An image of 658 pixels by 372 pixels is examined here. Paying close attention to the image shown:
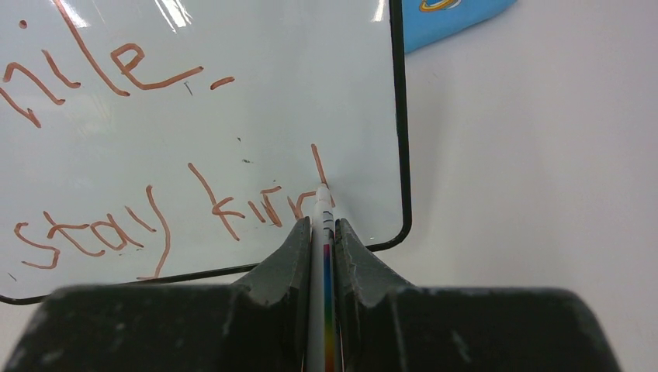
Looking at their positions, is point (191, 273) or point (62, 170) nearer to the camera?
point (62, 170)

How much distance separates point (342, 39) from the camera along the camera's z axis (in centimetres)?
15.4

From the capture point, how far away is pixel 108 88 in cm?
16.2

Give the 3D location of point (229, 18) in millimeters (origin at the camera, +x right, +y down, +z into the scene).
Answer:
(-44, -75, 148)

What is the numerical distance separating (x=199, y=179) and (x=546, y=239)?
0.251 meters

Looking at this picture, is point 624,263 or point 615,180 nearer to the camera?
point 624,263

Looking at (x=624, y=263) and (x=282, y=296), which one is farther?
(x=624, y=263)

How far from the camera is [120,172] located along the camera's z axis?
18.7cm

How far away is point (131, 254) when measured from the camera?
0.220 m

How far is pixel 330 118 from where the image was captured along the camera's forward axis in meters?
0.175

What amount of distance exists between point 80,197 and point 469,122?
297 millimetres

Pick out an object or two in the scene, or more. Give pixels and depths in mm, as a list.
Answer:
- thin white marker (323, 225): 135 mm
- board (233, 101): 168 mm

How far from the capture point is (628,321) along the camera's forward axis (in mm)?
228

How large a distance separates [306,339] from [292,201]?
11.5 cm

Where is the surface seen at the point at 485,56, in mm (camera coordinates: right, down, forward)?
(154, -128, 325)

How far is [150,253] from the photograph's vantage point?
21.9cm

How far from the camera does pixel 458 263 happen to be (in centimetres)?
25.0

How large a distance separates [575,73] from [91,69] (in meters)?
0.380
